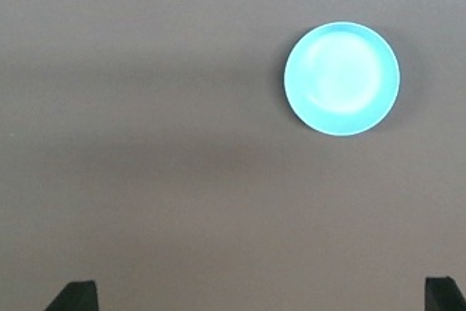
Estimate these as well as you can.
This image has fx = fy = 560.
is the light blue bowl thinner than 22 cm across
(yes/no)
yes

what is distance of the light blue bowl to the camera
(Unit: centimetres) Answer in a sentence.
It's roughly 62.1 cm from the lens.

